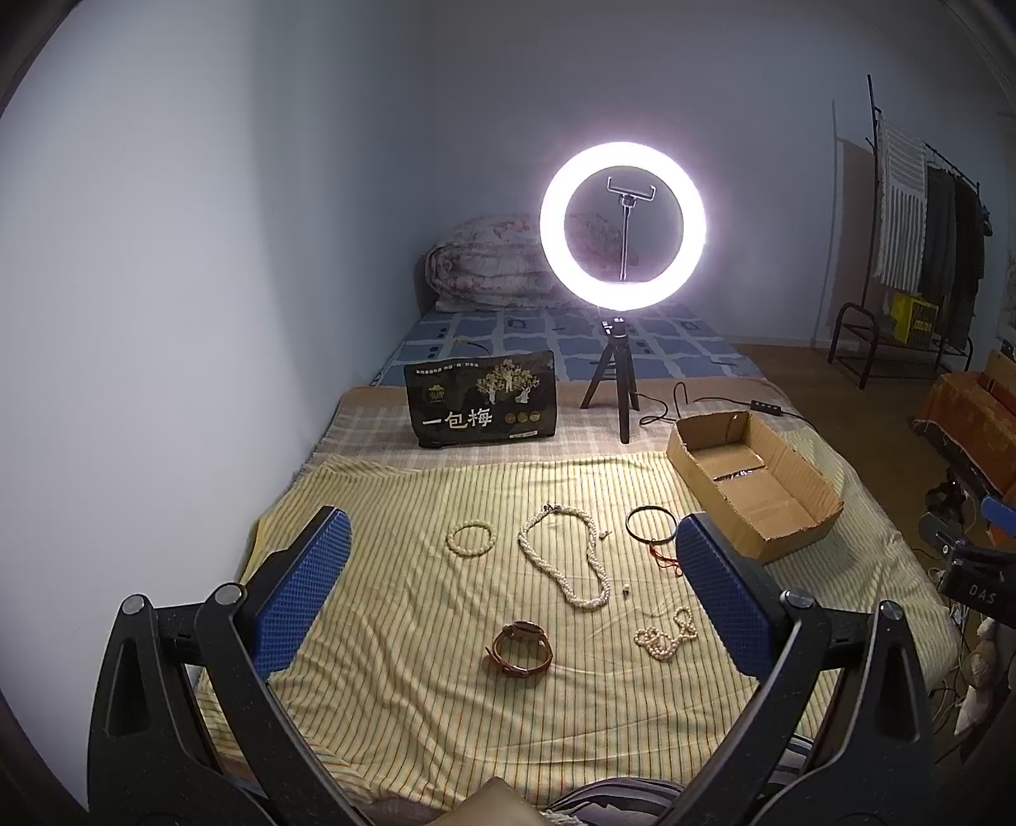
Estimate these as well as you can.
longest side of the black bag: 23.4 centimetres
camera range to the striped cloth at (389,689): 29.0 centimetres
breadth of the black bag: 13.8 centimetres
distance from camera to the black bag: 62.0 centimetres
